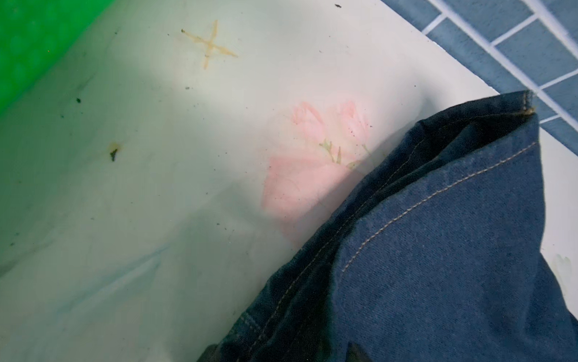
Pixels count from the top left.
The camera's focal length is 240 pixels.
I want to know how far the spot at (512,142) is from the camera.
14.5 centimetres from the camera.
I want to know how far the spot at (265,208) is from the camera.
13.5 centimetres from the camera.
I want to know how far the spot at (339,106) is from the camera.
17.8 centimetres from the camera.
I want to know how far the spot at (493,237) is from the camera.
14.6 centimetres from the camera.
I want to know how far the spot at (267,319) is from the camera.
11.3 centimetres from the camera.
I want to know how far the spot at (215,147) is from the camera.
13.2 centimetres from the camera.
